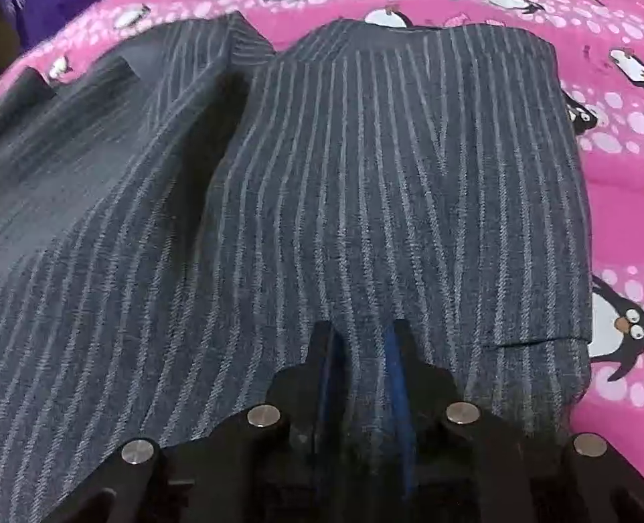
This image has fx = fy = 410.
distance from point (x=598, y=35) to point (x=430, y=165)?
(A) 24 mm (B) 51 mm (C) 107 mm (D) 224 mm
(D) 224 mm
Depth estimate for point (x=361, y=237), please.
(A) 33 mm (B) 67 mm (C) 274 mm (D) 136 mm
(D) 136 mm
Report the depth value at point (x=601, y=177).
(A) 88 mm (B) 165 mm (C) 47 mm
(B) 165 mm
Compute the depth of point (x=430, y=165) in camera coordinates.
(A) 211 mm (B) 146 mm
(B) 146 mm
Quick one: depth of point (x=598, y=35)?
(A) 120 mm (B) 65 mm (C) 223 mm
(C) 223 mm
